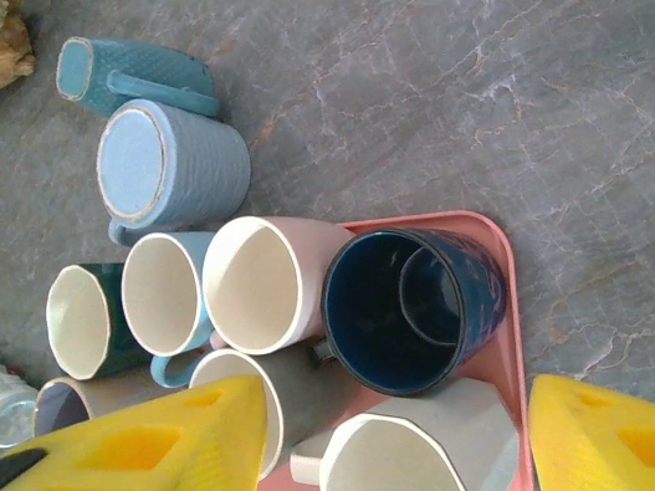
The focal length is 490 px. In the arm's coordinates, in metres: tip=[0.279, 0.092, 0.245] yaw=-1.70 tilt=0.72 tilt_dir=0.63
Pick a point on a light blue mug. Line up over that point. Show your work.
Light blue mug: at (168, 163)
Spot straight below the gripper: (593, 287)
Offset right in the image ≈ -0.278 m
Offset up in the image ≈ 0.085 m
Image right, in the arm's axes = (cos(yaw), sin(yaw)) = (cos(-1.70), sin(-1.70)) = (-0.129, -0.992)
Image up, in the arm's axes = (-sin(yaw), cos(yaw)) = (0.992, -0.129)
Move = offset right · image right + offset up · image up = -0.278 · (-0.129, -0.992) + 0.085 · (0.992, -0.129) = (0.120, 0.265) m
Goal = tip + move = (0.279, 0.092) + (0.120, 0.265) = (0.399, 0.357) m
Distance to move = √(0.120² + 0.265²) = 0.291 m
Lined up before moving (within 0.02 m)? 0.291 ≥ 0.02, so no
